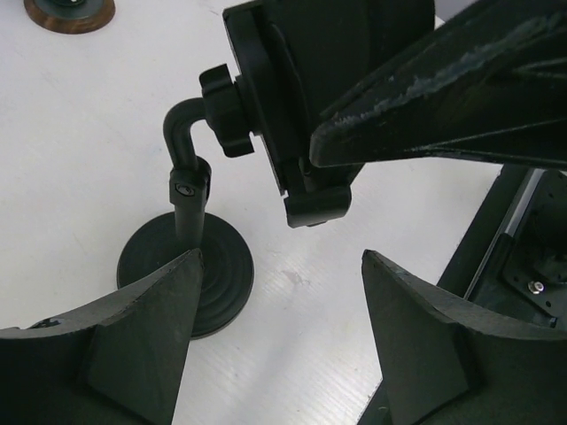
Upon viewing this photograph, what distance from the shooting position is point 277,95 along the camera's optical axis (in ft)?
0.370

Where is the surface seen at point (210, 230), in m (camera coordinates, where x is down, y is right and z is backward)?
(0.011, -0.066, -0.307)

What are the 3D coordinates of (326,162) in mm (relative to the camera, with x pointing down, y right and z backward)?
(-12, 9, -77)

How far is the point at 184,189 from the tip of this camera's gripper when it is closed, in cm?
6.0

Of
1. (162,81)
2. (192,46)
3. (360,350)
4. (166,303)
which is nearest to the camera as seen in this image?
(166,303)

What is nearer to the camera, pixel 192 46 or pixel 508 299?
pixel 508 299

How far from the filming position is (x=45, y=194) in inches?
12.05

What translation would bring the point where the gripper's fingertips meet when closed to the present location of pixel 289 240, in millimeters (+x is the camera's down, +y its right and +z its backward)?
(4, 5, -187)

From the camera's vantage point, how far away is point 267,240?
331mm

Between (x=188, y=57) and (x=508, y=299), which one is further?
(x=188, y=57)

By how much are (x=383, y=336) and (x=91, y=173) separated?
30.7 cm

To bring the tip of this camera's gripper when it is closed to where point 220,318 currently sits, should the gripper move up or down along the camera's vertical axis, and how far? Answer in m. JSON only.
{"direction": "down", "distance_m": 0.064}

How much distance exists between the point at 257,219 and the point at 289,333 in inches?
4.34

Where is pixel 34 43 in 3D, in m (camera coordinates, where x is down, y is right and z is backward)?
(-0.188, -0.271, -0.372)

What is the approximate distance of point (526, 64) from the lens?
55 millimetres

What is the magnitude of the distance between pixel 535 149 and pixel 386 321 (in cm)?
6.6

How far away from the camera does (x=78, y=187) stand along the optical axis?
315mm

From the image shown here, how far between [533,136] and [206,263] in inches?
10.01

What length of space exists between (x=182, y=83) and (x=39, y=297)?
0.841 feet

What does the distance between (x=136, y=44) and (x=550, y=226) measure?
0.513 m

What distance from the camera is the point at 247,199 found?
1.132 feet

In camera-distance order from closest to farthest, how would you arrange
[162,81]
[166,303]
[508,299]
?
[166,303] < [508,299] < [162,81]

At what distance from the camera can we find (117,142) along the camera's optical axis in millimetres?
342

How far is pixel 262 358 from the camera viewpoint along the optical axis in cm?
28.6

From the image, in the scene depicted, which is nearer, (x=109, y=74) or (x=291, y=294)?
(x=291, y=294)

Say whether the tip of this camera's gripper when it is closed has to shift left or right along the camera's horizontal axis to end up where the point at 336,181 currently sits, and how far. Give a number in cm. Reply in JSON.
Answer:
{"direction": "right", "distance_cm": 1.9}

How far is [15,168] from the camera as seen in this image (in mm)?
310
